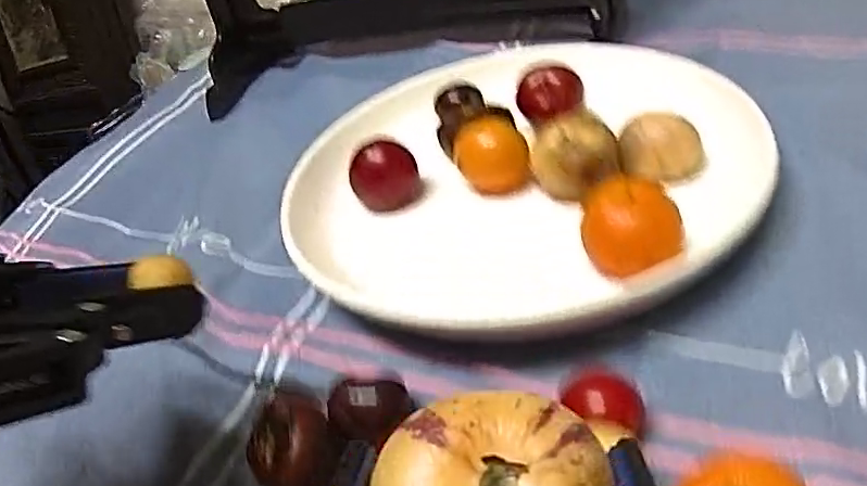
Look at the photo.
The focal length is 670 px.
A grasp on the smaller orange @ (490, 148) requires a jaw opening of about 37 mm.
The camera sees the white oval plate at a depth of 319 mm.
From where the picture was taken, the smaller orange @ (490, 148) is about 334 mm away.
